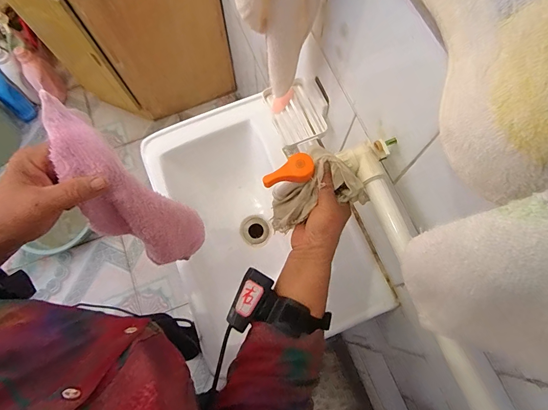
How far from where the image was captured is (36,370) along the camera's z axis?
250 millimetres

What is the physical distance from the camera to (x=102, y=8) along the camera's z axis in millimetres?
1073

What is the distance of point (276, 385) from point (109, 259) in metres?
1.25

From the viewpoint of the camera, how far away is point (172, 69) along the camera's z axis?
4.519 feet

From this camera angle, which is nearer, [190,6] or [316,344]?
[316,344]

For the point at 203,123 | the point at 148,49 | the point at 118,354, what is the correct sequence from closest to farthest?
the point at 118,354, the point at 203,123, the point at 148,49

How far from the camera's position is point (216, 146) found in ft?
2.38

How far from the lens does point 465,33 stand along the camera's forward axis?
24.0 centimetres

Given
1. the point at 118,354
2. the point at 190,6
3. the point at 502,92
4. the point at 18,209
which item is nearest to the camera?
the point at 502,92

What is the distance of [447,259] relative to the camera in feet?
0.70

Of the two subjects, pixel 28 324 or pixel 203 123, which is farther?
pixel 203 123

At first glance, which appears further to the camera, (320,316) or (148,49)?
(148,49)

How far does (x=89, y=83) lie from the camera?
1571mm

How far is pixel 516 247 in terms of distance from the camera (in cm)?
15.4

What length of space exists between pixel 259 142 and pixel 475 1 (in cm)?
52.8

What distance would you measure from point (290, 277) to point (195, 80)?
125.8 cm

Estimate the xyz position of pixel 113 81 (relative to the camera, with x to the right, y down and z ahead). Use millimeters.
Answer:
(-759, -582, 1593)

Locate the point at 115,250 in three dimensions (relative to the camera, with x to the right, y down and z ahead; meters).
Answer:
(-0.661, 0.191, 1.402)

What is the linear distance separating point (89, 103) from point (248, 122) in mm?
1250

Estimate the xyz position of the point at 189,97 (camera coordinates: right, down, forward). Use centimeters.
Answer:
(-37.7, -47.9, 150.5)

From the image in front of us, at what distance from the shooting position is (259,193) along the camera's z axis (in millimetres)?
759

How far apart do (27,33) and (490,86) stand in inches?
75.41

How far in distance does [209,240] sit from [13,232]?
0.47 metres
